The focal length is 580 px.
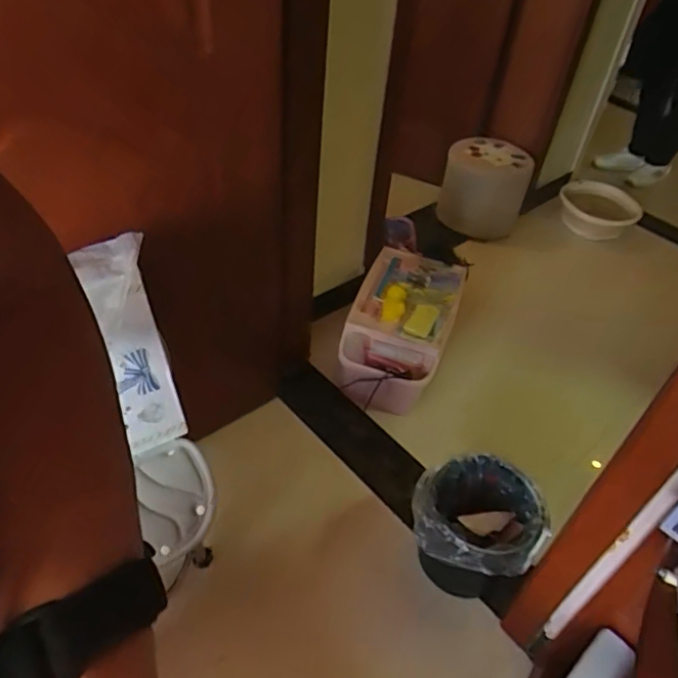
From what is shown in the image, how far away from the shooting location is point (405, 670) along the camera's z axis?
1.117 metres

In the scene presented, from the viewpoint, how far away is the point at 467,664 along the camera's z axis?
3.654 ft

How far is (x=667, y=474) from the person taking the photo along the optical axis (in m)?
0.750

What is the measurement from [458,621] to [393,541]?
7.82 inches

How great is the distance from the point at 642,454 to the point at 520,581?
1.574 ft

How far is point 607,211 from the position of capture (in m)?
2.325

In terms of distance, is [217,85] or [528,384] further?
[528,384]

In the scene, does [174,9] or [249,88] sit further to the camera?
[249,88]

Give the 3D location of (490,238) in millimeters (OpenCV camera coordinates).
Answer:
(600, -401, 2315)

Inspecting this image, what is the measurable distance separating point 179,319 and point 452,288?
0.810 meters

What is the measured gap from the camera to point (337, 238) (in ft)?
5.649

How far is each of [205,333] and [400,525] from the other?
86.3 cm

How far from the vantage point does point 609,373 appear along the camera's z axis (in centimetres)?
187.3

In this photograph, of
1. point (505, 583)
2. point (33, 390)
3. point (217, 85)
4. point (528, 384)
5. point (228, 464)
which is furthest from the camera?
point (528, 384)

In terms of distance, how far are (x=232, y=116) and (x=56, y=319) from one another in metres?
0.991

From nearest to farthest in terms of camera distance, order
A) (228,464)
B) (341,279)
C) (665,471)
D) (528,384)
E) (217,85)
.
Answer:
(665,471) < (217,85) < (228,464) < (341,279) < (528,384)

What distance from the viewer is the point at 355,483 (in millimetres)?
1341

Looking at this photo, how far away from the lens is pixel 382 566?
1241mm

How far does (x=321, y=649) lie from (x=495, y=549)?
0.408 metres

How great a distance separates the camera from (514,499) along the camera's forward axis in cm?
120.1

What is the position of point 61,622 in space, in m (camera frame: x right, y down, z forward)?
(-0.096, 0.099, 0.203)

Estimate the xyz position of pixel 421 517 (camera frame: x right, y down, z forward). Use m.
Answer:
(0.156, 0.338, 1.102)

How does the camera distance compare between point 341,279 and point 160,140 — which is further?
point 341,279
